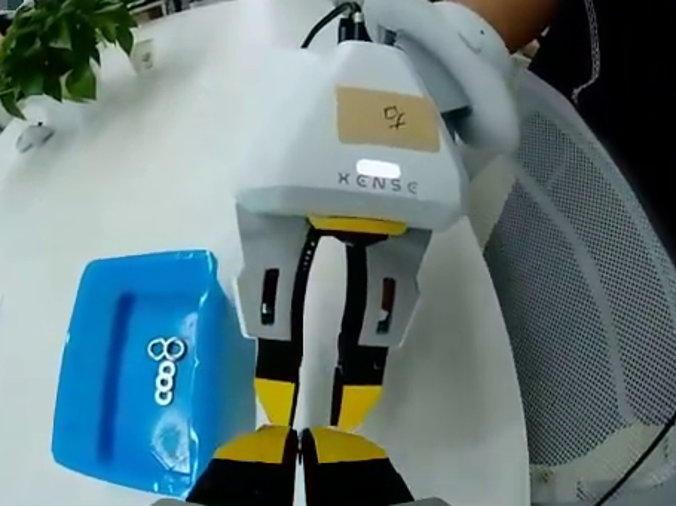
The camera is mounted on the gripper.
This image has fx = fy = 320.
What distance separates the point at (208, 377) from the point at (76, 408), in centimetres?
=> About 11.4 centimetres apart.
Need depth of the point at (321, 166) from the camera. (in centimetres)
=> It's about 6.8 centimetres away.
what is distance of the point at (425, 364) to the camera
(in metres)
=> Estimated at 0.226 metres.
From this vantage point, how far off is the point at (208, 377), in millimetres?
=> Roughly 180 millimetres.
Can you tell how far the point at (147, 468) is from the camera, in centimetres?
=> Around 15.5 centimetres.
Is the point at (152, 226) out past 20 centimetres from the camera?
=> yes
